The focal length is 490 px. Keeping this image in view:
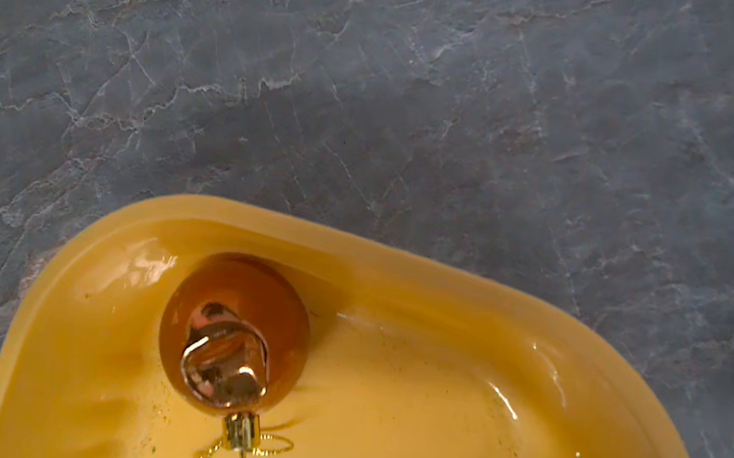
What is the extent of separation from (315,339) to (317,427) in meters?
0.028

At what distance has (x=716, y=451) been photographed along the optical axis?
0.162 meters

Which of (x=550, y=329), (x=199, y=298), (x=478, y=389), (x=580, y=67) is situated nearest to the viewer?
(x=550, y=329)

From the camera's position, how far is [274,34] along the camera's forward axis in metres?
0.195

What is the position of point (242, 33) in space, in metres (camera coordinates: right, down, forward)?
(-0.051, -0.072, 0.196)

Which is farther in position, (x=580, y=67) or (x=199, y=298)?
(x=580, y=67)

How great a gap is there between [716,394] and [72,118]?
0.249m

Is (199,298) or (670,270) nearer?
(199,298)

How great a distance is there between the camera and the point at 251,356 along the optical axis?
0.427 ft

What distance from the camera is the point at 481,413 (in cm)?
16.2

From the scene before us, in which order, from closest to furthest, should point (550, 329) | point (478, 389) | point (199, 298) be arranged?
point (550, 329), point (199, 298), point (478, 389)

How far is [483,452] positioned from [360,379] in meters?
0.044

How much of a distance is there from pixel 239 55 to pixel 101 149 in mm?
67

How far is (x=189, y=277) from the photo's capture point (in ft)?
0.459

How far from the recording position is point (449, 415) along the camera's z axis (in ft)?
0.533

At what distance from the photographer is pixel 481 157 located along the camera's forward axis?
0.182m

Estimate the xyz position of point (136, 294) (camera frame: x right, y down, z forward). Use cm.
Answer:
(-7.2, 1.9, 14.2)

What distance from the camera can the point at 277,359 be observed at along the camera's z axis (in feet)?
0.449

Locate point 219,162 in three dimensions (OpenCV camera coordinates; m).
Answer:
(-0.058, -0.024, 0.186)

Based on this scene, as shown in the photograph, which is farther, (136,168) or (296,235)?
(136,168)

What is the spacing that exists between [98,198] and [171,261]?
0.074 m

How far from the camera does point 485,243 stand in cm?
17.6

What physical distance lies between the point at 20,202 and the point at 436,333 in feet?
0.570
